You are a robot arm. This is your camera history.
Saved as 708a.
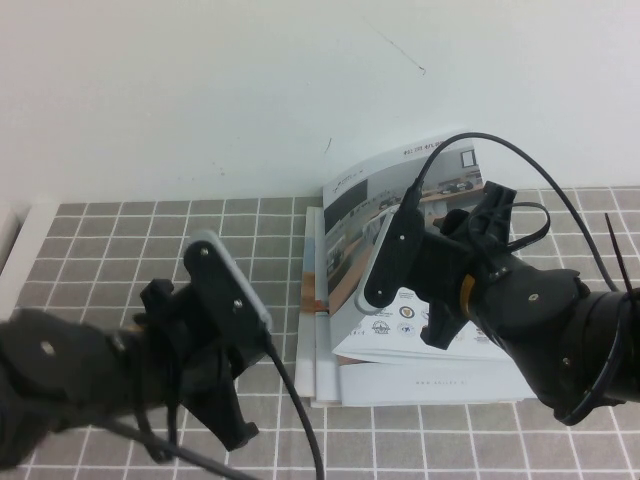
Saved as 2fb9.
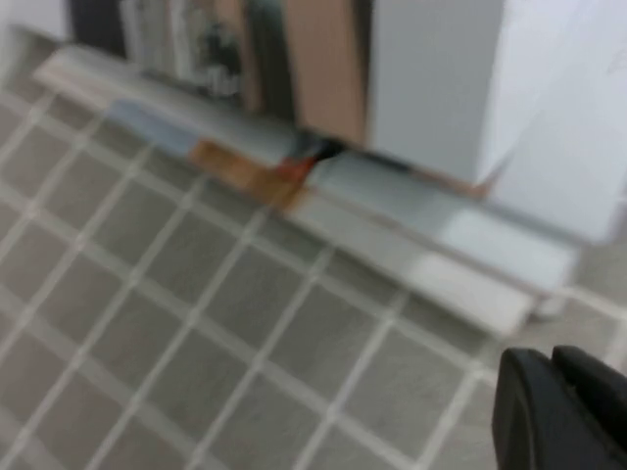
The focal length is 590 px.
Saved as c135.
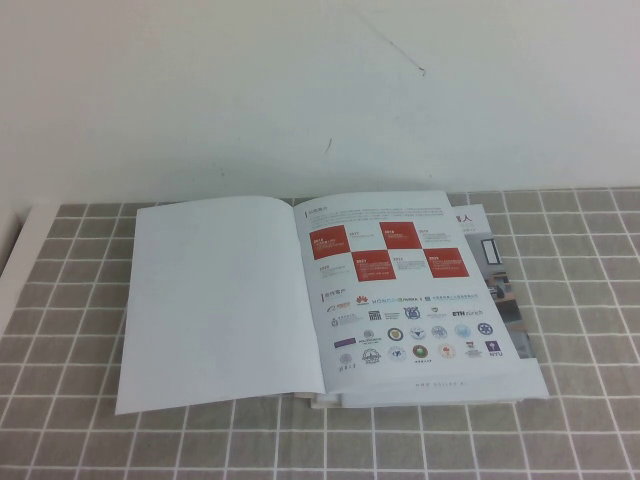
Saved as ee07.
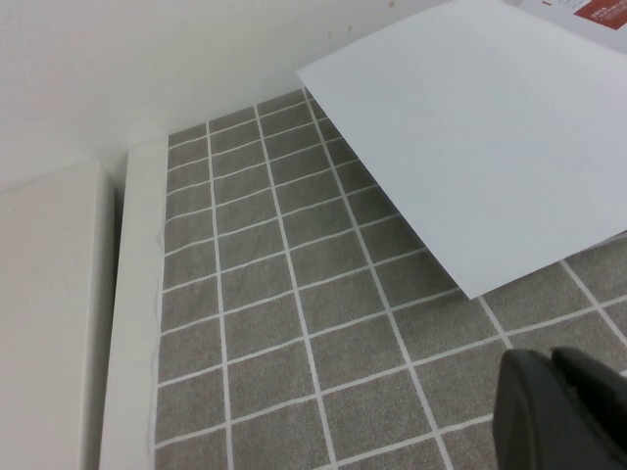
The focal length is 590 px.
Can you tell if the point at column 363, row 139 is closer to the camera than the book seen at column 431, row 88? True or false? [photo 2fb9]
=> false
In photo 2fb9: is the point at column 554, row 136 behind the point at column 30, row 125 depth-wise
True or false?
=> false
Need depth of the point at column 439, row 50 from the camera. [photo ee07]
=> 497mm
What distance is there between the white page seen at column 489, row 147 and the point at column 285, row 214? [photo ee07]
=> 156mm
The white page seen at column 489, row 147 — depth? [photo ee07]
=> 381mm
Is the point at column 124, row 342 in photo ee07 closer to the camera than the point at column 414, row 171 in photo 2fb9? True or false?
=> false
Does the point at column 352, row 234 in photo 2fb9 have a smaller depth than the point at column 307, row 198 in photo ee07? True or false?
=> true
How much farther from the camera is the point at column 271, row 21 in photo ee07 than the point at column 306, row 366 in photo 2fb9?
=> 304mm
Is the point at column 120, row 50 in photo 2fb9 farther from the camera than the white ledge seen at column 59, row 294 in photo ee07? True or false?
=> false
